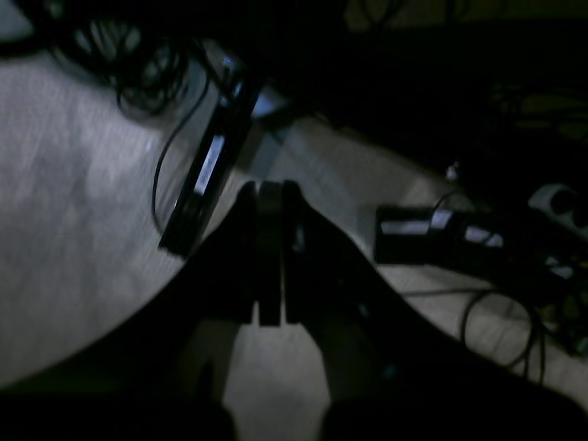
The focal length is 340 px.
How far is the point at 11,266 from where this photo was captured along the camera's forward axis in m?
0.564

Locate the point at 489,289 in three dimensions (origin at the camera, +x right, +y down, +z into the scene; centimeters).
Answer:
(38.4, 13.6, 65.7)

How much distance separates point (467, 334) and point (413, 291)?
15.4 centimetres

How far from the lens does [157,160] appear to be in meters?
0.534

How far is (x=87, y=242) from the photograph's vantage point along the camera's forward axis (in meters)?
0.560

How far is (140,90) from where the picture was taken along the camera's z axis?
50.3 centimetres

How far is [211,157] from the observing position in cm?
50.9

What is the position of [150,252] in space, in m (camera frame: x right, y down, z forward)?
(-0.241, 0.054, 0.567)

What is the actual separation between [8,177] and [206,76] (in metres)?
0.361

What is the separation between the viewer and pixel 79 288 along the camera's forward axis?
57.4cm

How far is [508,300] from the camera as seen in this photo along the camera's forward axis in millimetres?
663

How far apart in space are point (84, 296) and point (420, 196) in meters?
0.617

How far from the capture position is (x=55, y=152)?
0.529 meters

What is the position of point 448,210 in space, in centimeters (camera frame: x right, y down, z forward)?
(27.9, -1.8, 60.4)

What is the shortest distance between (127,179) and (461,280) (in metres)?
0.635

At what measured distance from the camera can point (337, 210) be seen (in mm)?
621

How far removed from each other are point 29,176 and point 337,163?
50.9 cm

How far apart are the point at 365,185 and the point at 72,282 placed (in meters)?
0.538
